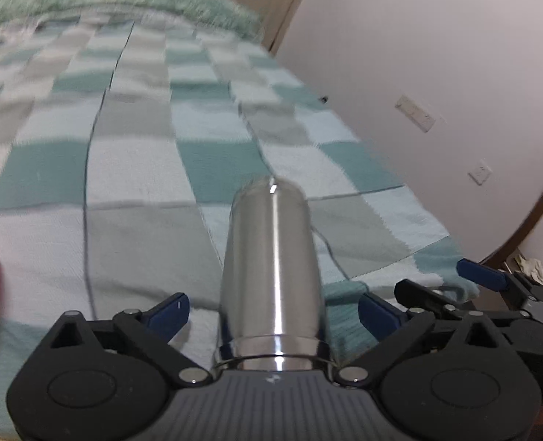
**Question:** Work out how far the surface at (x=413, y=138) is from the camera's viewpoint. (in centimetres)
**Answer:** 126.3 cm

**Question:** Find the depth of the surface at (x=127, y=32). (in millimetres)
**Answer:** 525 mm

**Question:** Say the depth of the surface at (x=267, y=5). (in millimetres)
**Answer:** 1697 mm

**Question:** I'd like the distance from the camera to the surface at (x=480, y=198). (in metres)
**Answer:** 0.998 m

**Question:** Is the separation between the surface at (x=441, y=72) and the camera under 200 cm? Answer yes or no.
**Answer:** yes

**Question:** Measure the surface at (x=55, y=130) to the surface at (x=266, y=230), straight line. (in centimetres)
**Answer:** 26.7 cm

